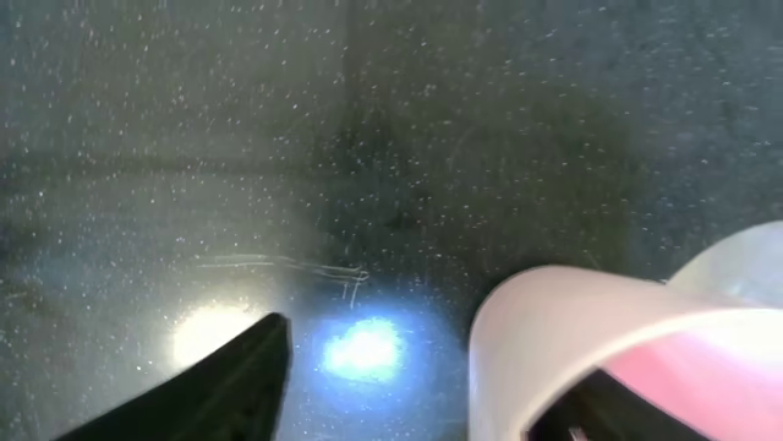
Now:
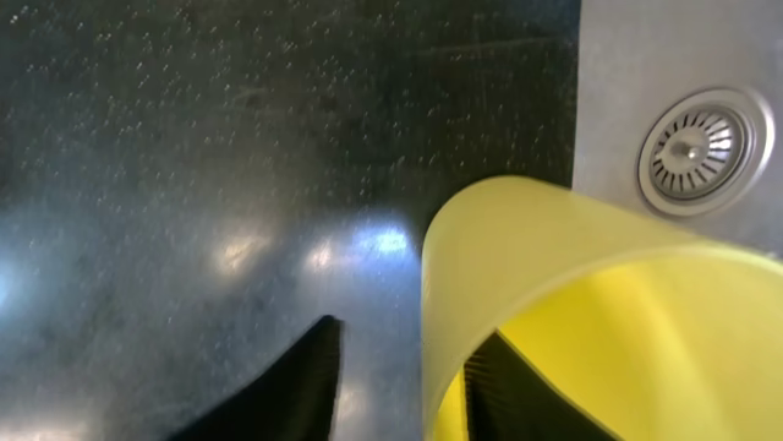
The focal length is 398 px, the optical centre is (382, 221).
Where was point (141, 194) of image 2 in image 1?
out of view
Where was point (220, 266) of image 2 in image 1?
out of view
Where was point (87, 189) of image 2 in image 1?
out of view
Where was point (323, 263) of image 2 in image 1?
out of view
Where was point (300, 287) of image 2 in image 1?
out of view
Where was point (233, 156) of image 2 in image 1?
out of view
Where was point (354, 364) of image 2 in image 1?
out of view
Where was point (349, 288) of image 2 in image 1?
out of view
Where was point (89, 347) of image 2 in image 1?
out of view
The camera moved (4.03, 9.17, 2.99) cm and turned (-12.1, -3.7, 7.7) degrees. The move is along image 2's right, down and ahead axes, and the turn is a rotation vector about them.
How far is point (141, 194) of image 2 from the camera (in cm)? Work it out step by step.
In image 1: out of view, so can't triangulate
Depth by eye ≈ 13.3 cm
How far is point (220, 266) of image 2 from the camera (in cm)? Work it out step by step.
In image 1: out of view, so can't triangulate
Depth by eye ≈ 14.4 cm
